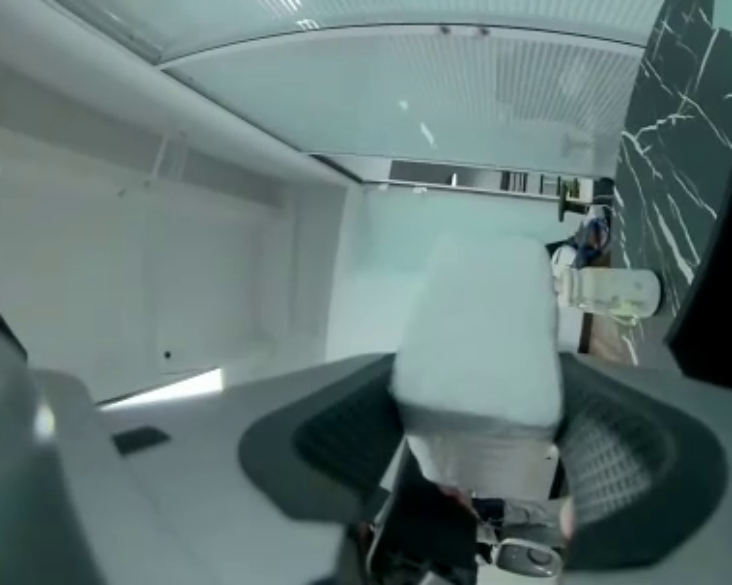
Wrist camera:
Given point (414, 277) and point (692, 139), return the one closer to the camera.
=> point (692, 139)
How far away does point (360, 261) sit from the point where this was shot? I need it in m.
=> 2.99
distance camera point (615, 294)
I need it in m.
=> 0.33
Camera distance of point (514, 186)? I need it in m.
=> 2.48
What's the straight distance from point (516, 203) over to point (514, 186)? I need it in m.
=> 0.31
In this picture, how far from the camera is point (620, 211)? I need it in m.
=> 0.45
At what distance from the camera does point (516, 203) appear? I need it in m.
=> 2.31
